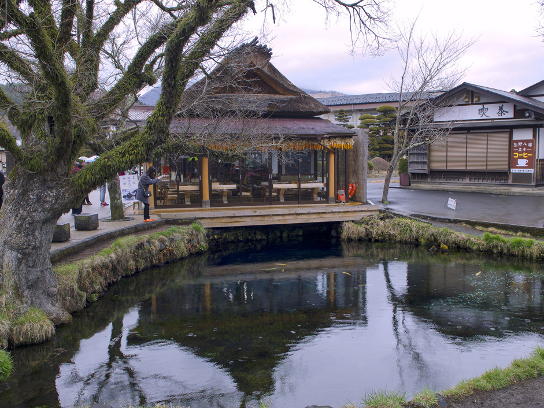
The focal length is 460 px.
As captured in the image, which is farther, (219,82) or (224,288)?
(219,82)

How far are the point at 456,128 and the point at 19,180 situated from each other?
19985mm

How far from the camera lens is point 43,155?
24.1 ft

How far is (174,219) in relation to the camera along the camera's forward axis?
14038 millimetres

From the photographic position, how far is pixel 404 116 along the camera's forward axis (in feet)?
75.1

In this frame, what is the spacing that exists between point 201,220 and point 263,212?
1978 millimetres

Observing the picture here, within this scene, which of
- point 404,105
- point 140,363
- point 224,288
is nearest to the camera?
point 140,363

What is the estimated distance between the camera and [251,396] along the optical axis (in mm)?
5549

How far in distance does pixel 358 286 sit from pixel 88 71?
7130mm

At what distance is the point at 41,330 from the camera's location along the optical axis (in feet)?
23.8

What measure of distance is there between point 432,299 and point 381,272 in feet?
8.07

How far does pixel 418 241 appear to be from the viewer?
46.3ft

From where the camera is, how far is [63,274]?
8.58 meters

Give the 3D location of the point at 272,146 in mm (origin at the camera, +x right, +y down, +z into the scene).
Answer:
(12, -1729, 13974)

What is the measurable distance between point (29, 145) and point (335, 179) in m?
11.0

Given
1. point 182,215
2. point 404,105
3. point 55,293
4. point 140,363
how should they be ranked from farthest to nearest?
point 404,105 → point 182,215 → point 55,293 → point 140,363

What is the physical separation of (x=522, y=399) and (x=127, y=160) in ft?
21.3

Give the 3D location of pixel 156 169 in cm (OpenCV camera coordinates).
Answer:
(-381, -114, 1566)

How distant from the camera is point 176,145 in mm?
9844

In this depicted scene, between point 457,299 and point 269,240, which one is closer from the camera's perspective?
point 457,299

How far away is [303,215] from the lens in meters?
15.1

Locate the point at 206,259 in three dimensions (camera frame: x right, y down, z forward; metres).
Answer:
(-1.89, 1.62, 13.49)

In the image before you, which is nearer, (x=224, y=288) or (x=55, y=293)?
(x=55, y=293)
